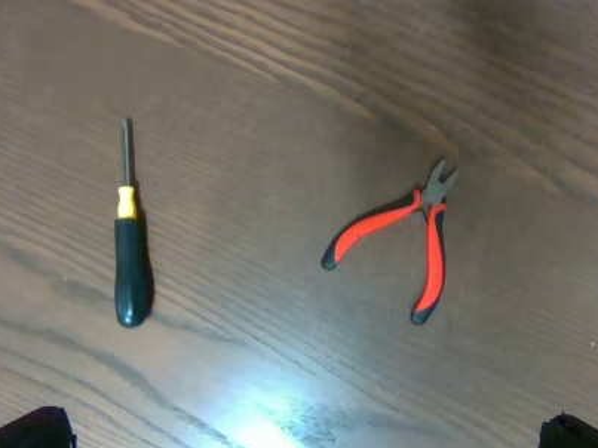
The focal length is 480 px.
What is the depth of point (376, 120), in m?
0.337
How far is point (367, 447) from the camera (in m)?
0.333
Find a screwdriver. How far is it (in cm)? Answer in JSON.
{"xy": [134, 273], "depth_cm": 33.7}
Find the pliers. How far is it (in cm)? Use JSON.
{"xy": [425, 199], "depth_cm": 32.8}
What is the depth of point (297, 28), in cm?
34.5
